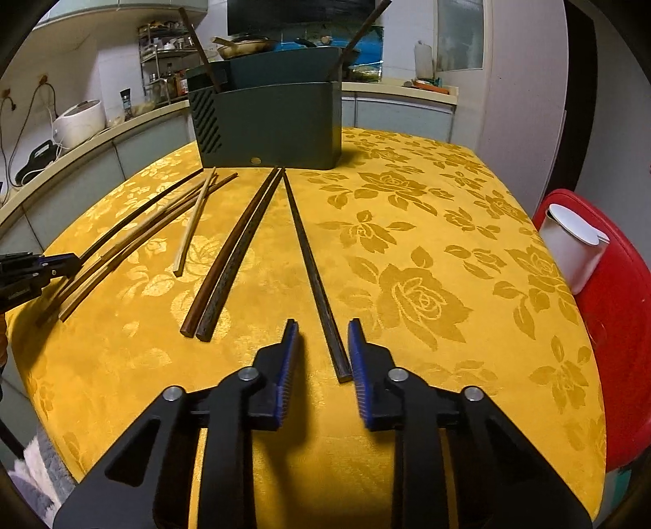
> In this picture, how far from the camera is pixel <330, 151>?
0.287 m
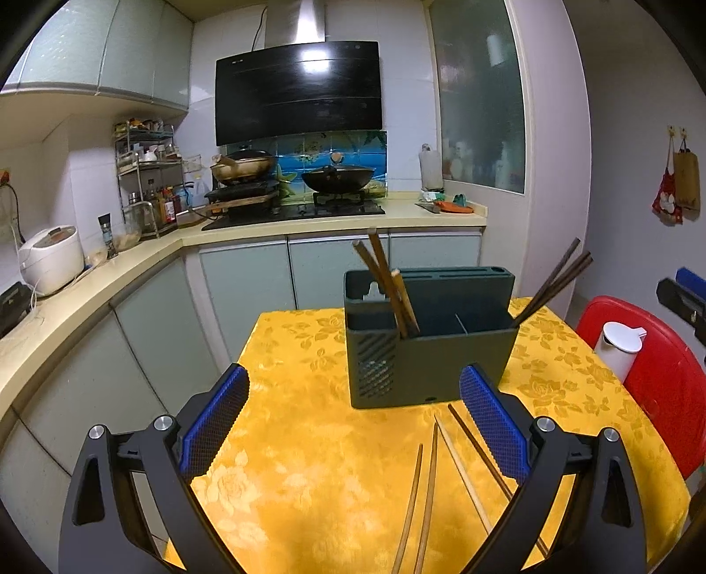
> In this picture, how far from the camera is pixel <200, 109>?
1.104 m
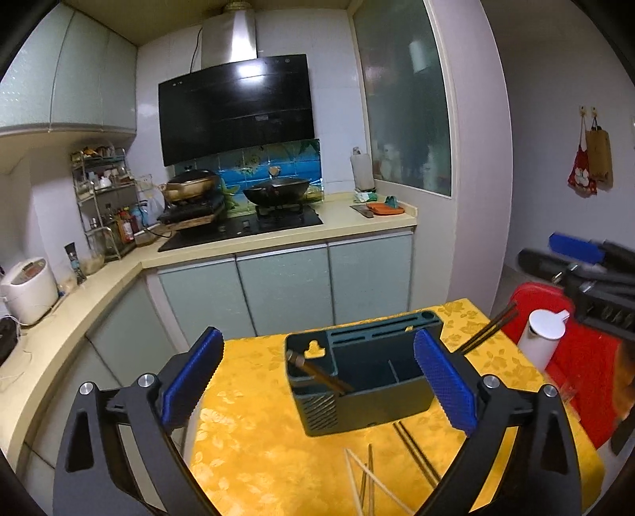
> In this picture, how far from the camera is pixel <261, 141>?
1.136 m
